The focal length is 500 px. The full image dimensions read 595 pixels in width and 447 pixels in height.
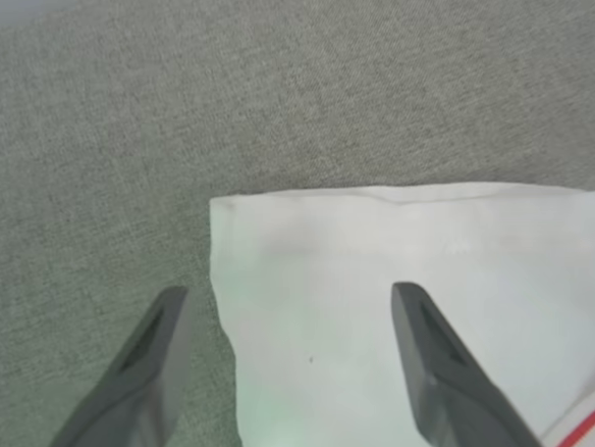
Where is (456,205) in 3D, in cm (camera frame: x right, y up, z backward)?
(5.6, 0.6, -17.6)

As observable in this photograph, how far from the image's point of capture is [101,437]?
70 mm

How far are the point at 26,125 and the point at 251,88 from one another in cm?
8.5

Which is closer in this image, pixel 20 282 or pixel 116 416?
pixel 116 416

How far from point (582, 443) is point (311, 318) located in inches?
3.93

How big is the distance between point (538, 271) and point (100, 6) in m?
0.194

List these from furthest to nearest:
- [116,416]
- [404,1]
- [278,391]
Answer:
[404,1] → [278,391] → [116,416]

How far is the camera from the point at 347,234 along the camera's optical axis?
0.174 m

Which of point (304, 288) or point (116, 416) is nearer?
point (116, 416)

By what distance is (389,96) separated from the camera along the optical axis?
0.631 ft

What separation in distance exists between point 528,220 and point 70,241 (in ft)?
0.532

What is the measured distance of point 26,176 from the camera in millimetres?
183

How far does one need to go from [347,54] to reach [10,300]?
153 mm

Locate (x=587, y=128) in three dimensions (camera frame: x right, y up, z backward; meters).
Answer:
(0.107, 0.035, -0.184)

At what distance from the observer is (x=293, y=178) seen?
0.186 metres

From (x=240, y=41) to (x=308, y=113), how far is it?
0.040 metres

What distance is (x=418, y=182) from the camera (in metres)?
0.182

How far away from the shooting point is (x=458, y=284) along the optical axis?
171 millimetres

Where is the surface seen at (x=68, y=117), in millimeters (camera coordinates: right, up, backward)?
(-86, 39, -189)

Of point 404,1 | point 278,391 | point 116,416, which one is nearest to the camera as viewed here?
point 116,416

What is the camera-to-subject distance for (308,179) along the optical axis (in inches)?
7.31

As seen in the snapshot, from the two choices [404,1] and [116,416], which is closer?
[116,416]

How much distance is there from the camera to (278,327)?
0.541ft
